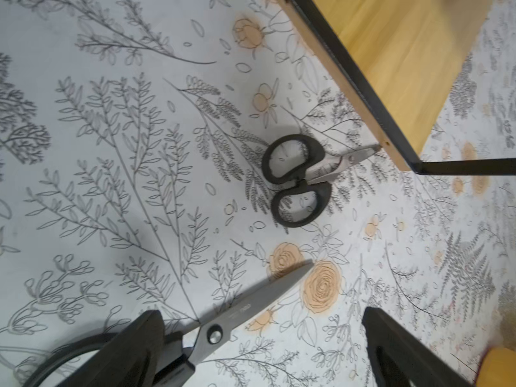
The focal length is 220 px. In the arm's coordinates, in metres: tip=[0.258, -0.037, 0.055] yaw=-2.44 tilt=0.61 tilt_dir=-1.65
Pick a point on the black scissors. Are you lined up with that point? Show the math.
Black scissors: at (318, 184)
Spot straight below the gripper: (225, 277)
Gap right in the picture ≈ 0.066 m
Gap up in the picture ≈ 0.054 m
Picture right, in the arm's axes = (cos(yaw), sin(yaw)) = (cos(-2.44), sin(-2.44)) = (-0.764, -0.645)
Picture up, in the arm's axes = (-sin(yaw), cos(yaw)) = (0.645, -0.764)
Move = gap right × picture right + gap up × picture up = 0.066 × (-0.764, -0.645) + 0.054 × (0.645, -0.764) = (-0.016, -0.084) m
New position = tip + move = (0.258, -0.037) + (-0.016, -0.084) = (0.242, -0.121) m
Length of the move = √((-0.016)² + (-0.084)²) = 0.086 m
Lined up (within 0.02 m)? 0.086 ≥ 0.02, so no
